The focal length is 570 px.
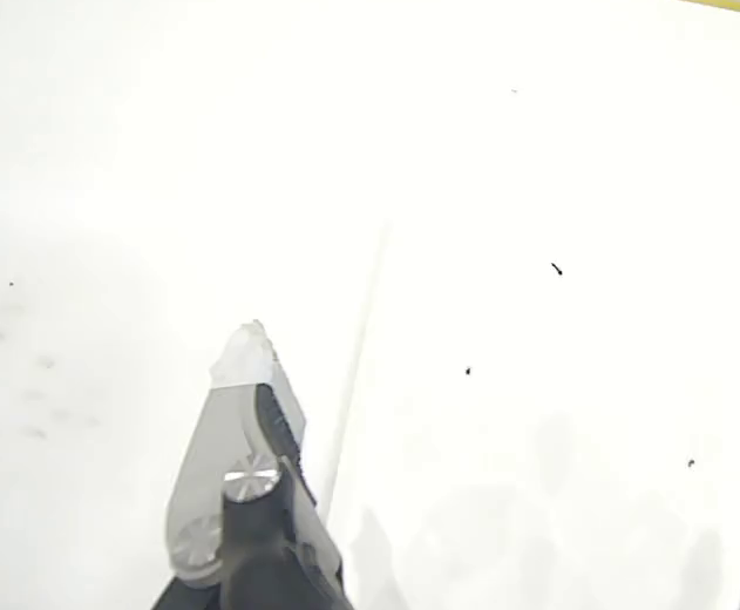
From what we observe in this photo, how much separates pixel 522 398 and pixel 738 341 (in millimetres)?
95

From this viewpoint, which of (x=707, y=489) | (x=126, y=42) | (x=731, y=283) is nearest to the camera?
(x=707, y=489)

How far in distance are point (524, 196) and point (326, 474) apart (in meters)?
0.152

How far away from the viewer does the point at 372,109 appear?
305 millimetres

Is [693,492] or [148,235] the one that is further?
[148,235]

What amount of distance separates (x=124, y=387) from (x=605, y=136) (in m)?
0.247

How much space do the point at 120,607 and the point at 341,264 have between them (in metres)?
0.143

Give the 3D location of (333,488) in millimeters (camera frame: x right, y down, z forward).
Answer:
(-11, 63, 202)

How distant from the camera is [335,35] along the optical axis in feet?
1.145

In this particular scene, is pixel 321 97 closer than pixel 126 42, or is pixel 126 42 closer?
pixel 321 97

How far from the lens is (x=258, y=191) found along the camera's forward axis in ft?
0.928

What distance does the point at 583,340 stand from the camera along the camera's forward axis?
214 millimetres

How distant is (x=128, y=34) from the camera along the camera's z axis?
0.374m

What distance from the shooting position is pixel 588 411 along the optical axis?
7.84 inches

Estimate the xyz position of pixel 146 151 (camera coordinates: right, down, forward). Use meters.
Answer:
(-0.109, -0.076, 0.309)

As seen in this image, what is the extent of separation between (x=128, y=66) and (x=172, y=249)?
0.493ft

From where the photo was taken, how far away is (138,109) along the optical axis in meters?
0.330

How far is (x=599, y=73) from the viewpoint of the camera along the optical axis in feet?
0.984

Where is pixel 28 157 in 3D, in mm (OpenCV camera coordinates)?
(-167, -74, 318)

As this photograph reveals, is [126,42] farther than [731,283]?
Yes

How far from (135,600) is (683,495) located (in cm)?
18.5

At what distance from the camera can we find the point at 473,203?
0.261m

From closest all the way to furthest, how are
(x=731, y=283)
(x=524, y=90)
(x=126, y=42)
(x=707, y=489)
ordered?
(x=707, y=489), (x=731, y=283), (x=524, y=90), (x=126, y=42)
